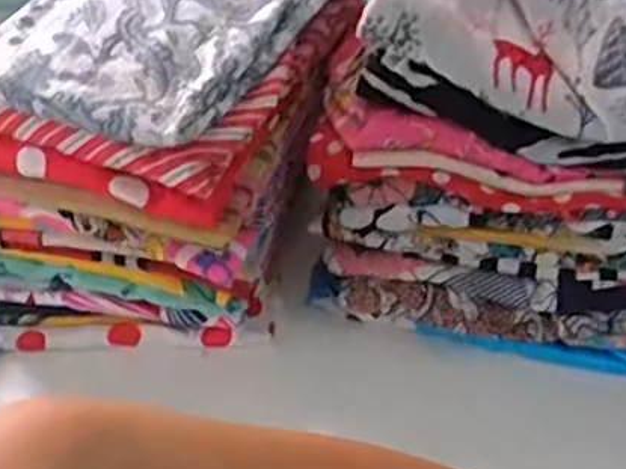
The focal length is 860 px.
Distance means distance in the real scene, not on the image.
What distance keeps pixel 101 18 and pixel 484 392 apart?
0.323m

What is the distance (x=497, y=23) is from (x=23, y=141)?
0.281 meters

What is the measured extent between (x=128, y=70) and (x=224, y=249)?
10.9 centimetres

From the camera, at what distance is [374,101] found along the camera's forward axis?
504mm

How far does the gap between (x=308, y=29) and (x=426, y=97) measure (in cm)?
9.3

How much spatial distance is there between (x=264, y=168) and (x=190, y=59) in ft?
0.249

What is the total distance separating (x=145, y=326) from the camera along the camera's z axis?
0.571 m

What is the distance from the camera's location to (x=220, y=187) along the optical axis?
1.556 ft

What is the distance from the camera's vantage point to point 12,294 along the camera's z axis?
1.913 ft

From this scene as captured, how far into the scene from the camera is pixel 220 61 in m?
0.480

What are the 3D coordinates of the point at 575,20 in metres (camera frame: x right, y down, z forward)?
(0.150, -0.121, 0.515)

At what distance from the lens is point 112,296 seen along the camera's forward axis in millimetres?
558

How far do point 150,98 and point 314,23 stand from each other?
138 millimetres

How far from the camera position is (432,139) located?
0.500 m

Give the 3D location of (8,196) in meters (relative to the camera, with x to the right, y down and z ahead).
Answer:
(-0.183, -0.022, 0.517)

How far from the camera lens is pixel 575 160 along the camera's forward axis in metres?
0.504

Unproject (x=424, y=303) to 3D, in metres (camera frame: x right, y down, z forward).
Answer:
(0.071, 0.045, 0.551)

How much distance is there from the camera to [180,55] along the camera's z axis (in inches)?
19.25
